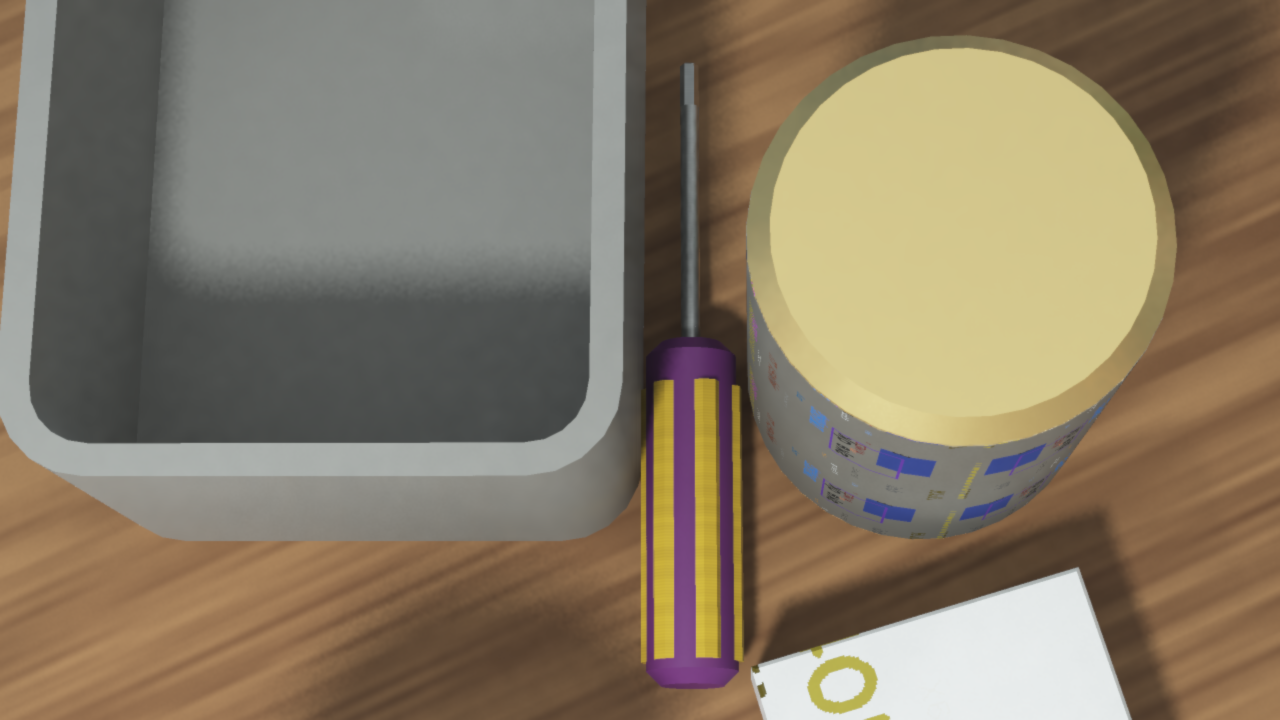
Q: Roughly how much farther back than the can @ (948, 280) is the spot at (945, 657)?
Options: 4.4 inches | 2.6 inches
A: 2.6 inches
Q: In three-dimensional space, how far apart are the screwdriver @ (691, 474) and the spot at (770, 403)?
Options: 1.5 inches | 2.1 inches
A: 1.5 inches
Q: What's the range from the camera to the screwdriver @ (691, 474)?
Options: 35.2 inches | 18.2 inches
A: 18.2 inches
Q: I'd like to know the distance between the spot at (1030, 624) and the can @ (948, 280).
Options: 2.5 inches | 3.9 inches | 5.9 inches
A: 3.9 inches
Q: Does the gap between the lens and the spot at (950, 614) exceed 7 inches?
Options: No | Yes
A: Yes
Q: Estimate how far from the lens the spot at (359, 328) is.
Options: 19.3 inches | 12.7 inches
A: 19.3 inches
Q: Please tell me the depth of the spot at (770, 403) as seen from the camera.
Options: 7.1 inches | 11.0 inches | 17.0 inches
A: 17.0 inches
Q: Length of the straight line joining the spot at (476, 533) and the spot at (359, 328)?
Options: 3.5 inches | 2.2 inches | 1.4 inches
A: 2.2 inches
